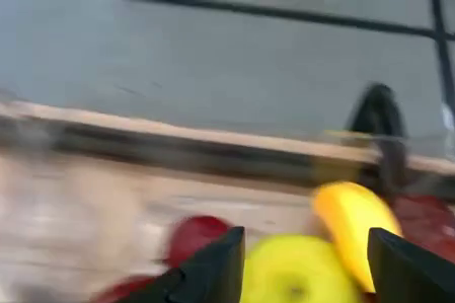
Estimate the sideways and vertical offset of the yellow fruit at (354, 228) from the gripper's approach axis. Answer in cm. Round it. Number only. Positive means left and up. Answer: [-3, -3]
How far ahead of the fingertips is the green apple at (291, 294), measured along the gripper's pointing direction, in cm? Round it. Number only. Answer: 4
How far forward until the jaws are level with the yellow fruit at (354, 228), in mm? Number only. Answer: 58
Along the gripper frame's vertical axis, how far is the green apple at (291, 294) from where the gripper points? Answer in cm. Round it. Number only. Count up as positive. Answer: -5
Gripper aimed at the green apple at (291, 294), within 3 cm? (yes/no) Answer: No
